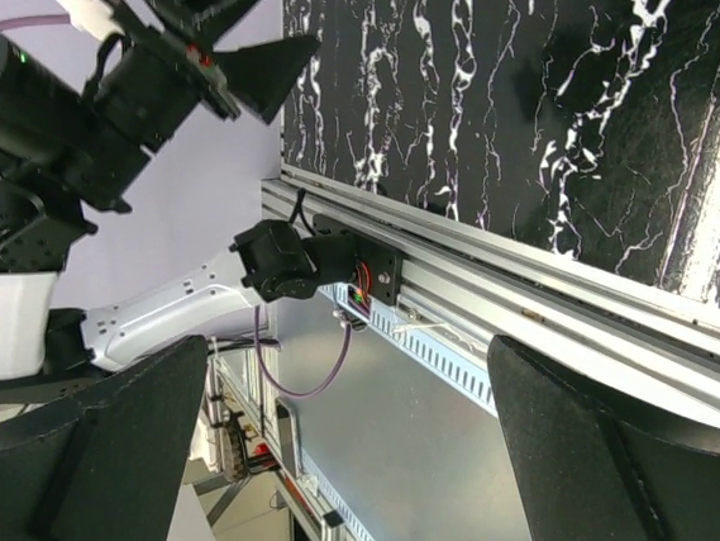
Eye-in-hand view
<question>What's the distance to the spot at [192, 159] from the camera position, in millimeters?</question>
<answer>It's about 794 mm away.</answer>
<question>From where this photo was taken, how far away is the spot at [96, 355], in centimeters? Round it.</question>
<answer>Somewhere near 50 cm.</answer>
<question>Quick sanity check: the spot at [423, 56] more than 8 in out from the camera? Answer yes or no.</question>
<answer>Yes</answer>
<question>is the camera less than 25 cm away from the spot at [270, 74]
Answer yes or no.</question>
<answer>No</answer>
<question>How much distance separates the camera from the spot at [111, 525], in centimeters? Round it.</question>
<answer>9 cm, roughly.</answer>
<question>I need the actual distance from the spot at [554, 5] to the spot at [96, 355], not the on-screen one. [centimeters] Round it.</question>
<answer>Best guess: 52 cm.</answer>
